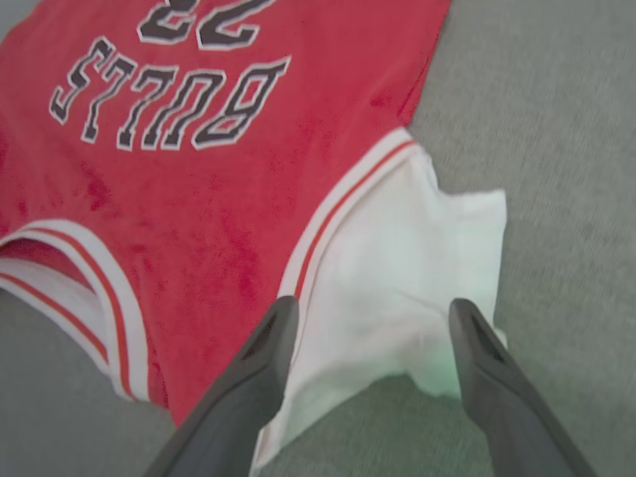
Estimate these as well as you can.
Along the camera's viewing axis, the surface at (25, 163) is 26cm out.
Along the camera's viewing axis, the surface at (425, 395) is 15cm out.
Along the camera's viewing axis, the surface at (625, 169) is 16cm out.
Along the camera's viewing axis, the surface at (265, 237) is 19cm out.
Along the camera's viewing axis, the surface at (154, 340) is 18cm out.
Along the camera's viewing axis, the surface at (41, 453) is 19cm out.
